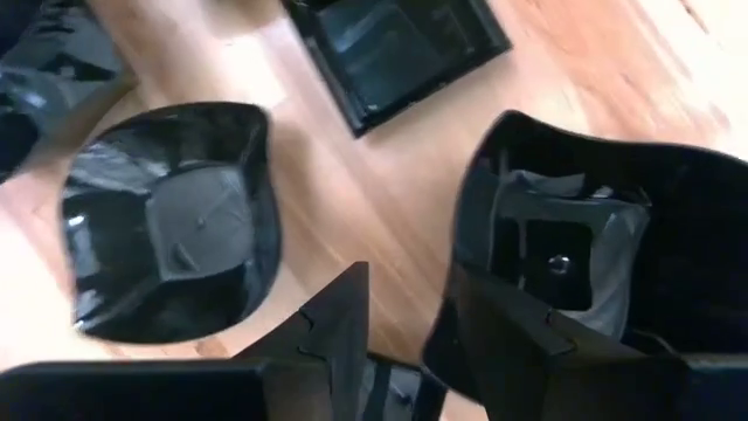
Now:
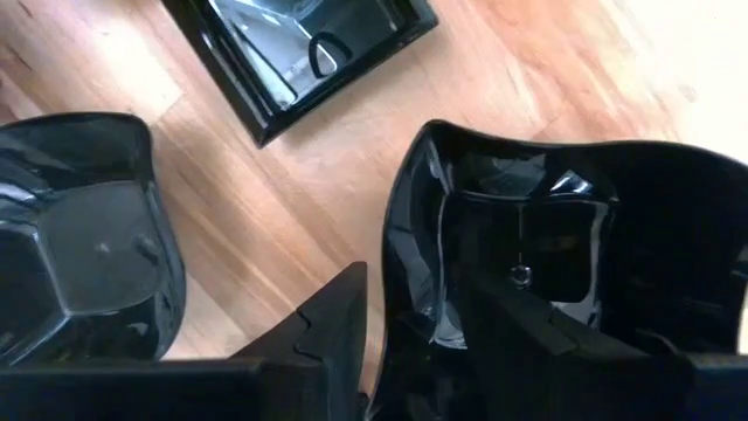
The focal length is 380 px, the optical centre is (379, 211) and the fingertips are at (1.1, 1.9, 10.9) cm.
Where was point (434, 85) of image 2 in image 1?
[499, 101]
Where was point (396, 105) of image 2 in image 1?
[467, 115]
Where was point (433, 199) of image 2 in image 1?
[493, 190]
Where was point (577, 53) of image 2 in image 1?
[625, 79]
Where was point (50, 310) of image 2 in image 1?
[152, 270]
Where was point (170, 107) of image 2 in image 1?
[274, 106]
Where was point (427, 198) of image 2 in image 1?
[490, 188]
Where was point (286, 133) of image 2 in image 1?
[374, 133]
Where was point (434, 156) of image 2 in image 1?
[504, 146]
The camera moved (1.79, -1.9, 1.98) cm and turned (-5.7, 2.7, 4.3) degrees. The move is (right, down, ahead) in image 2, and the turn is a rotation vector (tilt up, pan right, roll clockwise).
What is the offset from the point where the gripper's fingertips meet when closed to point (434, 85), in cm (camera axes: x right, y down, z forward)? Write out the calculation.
Match in image 1: (499, 101)
Lens distortion: small
With the camera's turn undone = (499, 101) rotated by (5.7, -2.7, -4.3) degrees = (473, 52)
Parallax in x = 473 - 434 = 39 px
Pixels from centre = 473 - 379 = 94 px
Depth = (focal length * move right - pixels from centre * move ahead) / parallax = (380 * 1.79 - 94 * 1.98) / 39 = (680.2 - 186.12) / 39 = 494.08 / 39 = 12.7 cm
Right of the camera = (x - centre x) * depth / focal length = (434 - 379) * 12.7 / 380 = 1.8 cm
Down from the camera = (y - centre y) * depth / focal length = (85 - 211) * 12.7 / 380 = -4.2 cm
From the fingertips = (right, down, depth) - fingertips = (1.8, -4.2, 12.7) - (1.1, 1.9, 10.9) = (0.7, -6.1, 1.8) cm
Between the fingers? no
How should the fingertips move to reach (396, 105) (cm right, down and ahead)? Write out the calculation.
Match in image 1: (467, 115)
Lens distortion: small
With the camera's turn undone = (467, 115) rotated by (5.7, -2.7, -4.3) degrees = (442, 69)
Parallax in x = 442 - 396 = 46 px
Pixels from centre = 442 - 379 = 63 px
Depth = (focal length * move right - pixels from centre * move ahead) / parallax = (380 * 1.79 - 63 * 1.98) / 46 = (680.2 - 124.74) / 46 = 555.46 / 46 = 12.1 cm
Right of the camera = (x - centre x) * depth / focal length = (396 - 379) * 12.1 / 380 = 0.5 cm
Down from the camera = (y - centre y) * depth / focal length = (105 - 211) * 12.1 / 380 = -3.4 cm
From the fingertips = (right, down, depth) - fingertips = (0.5, -3.4, 12.1) - (1.1, 1.9, 10.9) = (-0.6, -5.3, 1.2) cm
Between the fingers? no
